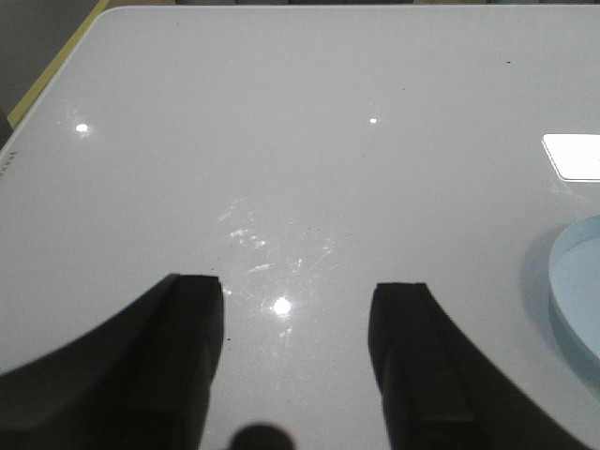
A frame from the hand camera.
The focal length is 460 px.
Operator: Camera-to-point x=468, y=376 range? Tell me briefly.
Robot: Around 8 cm.
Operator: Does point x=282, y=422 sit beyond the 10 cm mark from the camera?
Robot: yes
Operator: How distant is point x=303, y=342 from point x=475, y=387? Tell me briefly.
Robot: ~29 cm
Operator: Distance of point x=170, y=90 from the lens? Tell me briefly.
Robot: Around 61 cm.
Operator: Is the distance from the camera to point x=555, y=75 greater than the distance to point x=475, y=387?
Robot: yes
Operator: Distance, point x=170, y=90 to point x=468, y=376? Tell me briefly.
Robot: ~59 cm
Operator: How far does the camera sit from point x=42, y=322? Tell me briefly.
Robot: The camera is 38 cm from point x=42, y=322.
